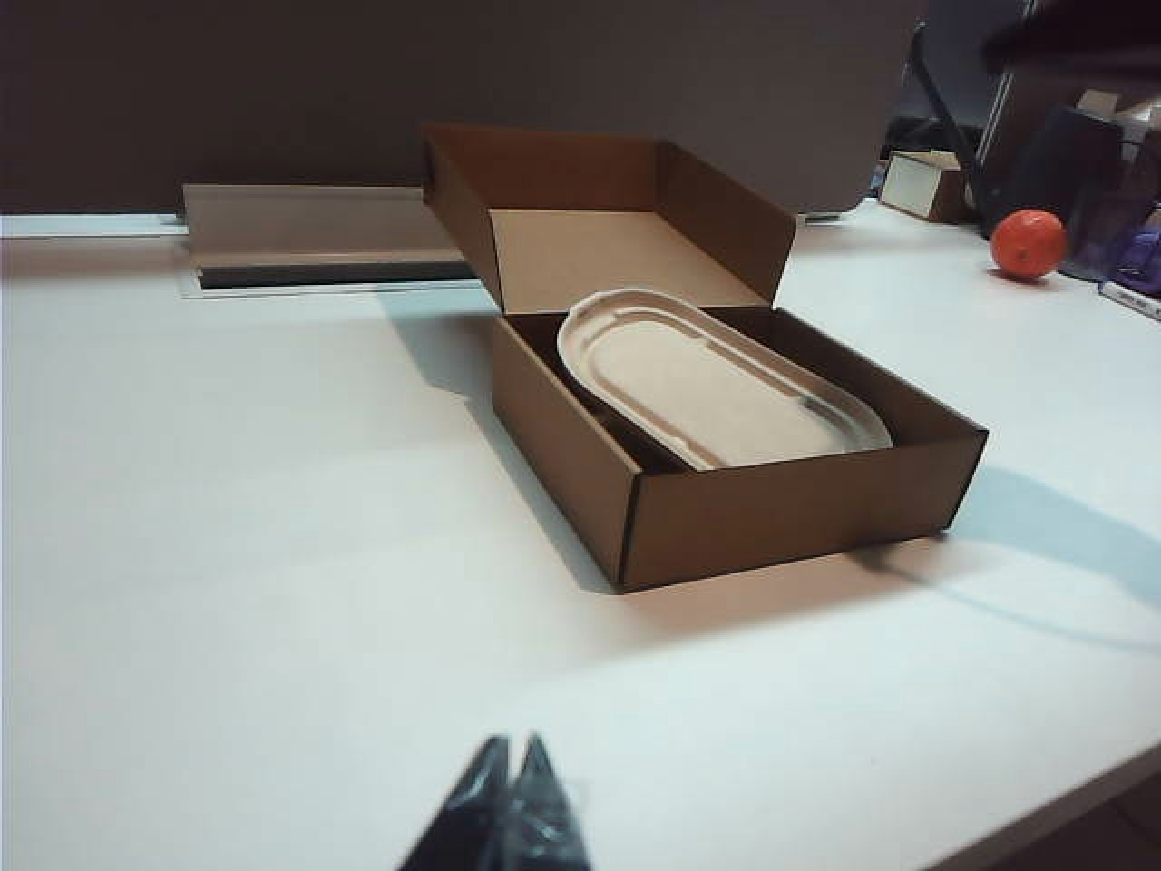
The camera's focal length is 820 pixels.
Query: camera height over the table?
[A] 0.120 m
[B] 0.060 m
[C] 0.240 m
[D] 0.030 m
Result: C
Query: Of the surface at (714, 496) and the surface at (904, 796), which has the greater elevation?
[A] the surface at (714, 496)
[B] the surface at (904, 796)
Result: A
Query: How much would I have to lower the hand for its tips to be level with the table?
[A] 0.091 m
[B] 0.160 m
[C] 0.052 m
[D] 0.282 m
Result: B
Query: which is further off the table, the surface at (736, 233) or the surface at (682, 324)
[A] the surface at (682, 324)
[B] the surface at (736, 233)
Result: B
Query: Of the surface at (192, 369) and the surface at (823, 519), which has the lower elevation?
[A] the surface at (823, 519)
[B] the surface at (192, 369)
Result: B
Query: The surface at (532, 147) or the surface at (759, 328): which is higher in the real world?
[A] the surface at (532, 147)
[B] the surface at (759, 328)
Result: A
